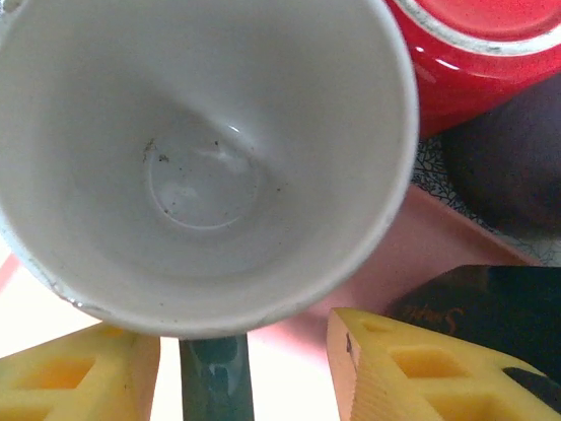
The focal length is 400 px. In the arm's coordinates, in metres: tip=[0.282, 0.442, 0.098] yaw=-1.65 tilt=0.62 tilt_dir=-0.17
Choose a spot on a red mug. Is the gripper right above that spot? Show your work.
Red mug: pixel (480, 16)
Going straight down, the gripper lands at: (244, 328)
Gap right in the picture ≈ 0.063 m
Gap up in the picture ≈ 0.077 m
Picture right, in the arm's axes = (cos(yaw), sin(yaw)) = (cos(-1.65), sin(-1.65)) = (-0.079, -0.997)
Picture up, in the arm's axes = (-sin(yaw), cos(yaw)) = (0.997, -0.079)
Move = gap right × picture right + gap up × picture up = 0.063 × (-0.079, -0.997) + 0.077 × (0.997, -0.079) = (0.072, -0.069) m
New position = tip + move = (0.282, 0.442) + (0.072, -0.069) = (0.354, 0.373) m
Distance to move = √(0.072² + (-0.069)²) = 0.100 m
Lined up (within 0.02 m)? 0.100 ≥ 0.02, so no
